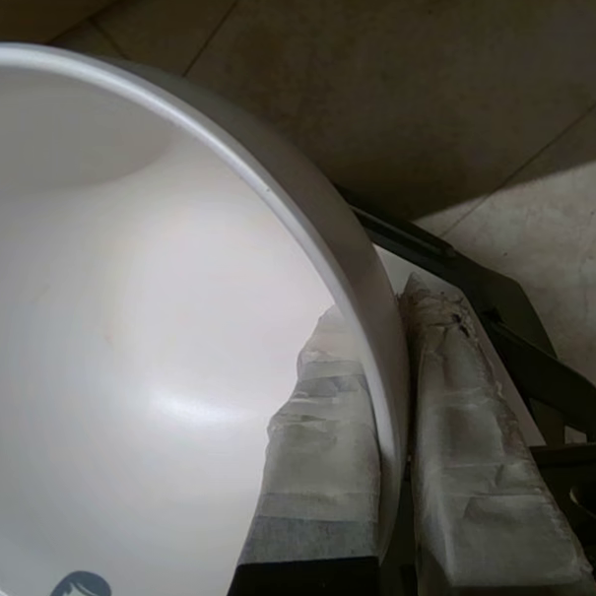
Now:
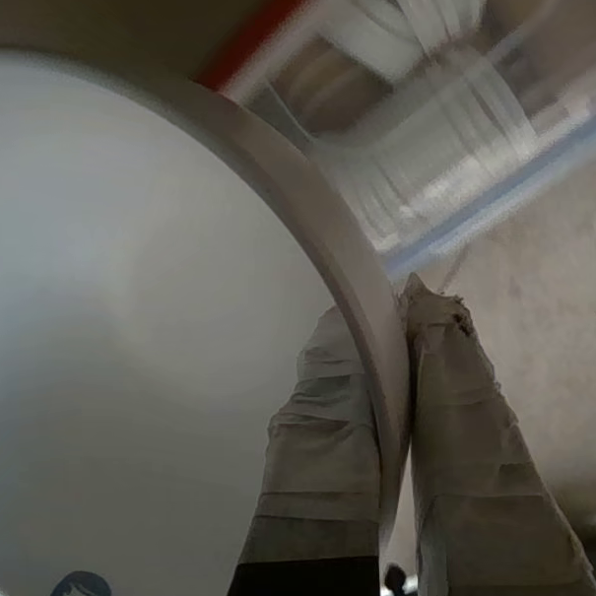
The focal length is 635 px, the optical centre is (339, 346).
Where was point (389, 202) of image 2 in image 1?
out of view
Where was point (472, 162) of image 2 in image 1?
out of view
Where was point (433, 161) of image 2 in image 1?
out of view
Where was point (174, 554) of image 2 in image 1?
moved
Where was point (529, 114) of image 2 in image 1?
out of view
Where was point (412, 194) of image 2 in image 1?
out of view
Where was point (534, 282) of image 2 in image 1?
out of view
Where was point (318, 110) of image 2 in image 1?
out of view
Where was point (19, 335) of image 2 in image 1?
out of view
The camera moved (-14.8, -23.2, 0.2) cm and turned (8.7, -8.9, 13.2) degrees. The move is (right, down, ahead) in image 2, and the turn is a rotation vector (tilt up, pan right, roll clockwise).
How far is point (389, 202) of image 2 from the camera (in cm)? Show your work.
In image 1: out of view, so can't triangulate
Depth by eye ~ 36.5 cm
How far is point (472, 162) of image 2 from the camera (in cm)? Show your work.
In image 1: out of view, so can't triangulate
Depth by eye ~ 34.6 cm
